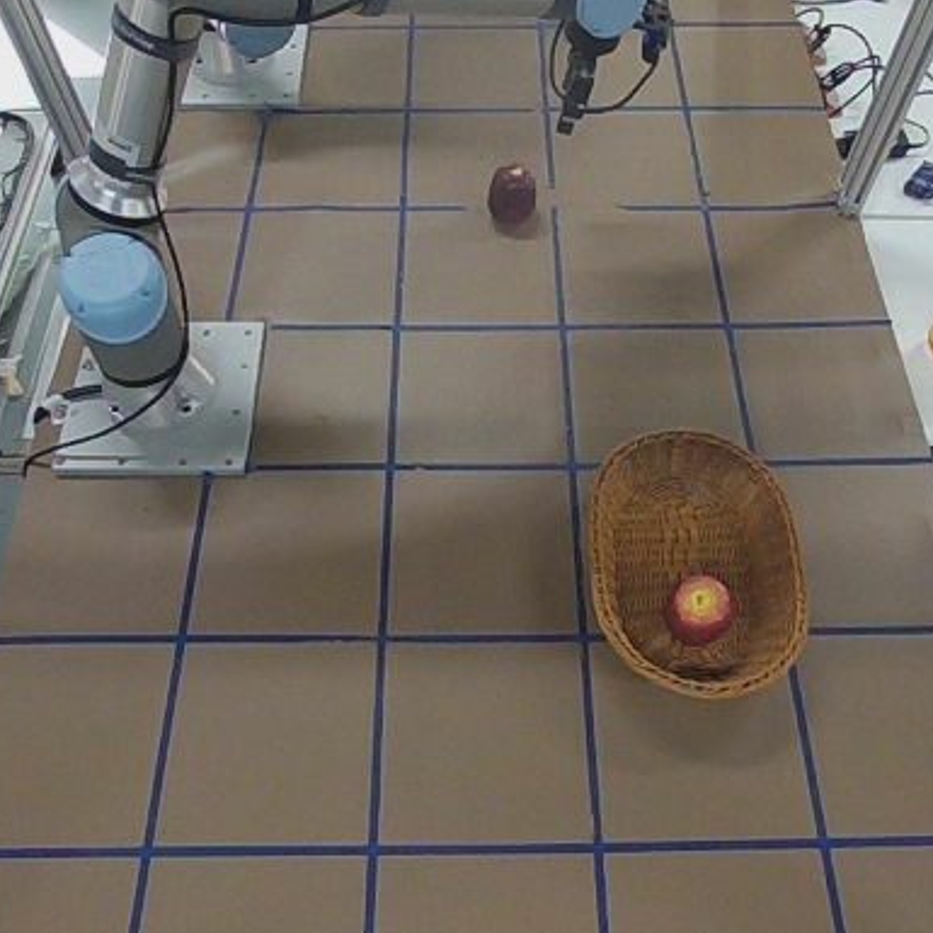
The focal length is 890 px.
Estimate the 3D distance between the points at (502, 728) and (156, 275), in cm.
65.6
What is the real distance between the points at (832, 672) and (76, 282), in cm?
97.9
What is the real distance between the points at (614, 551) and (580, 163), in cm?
72.4
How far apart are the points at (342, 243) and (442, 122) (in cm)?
32.1
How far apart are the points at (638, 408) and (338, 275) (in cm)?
49.9
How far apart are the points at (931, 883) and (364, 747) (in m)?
0.613
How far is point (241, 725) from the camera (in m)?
1.013
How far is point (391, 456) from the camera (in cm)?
118.9
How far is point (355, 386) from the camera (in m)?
1.250
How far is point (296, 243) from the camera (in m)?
1.383
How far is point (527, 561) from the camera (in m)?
1.114
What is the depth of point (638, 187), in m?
1.445
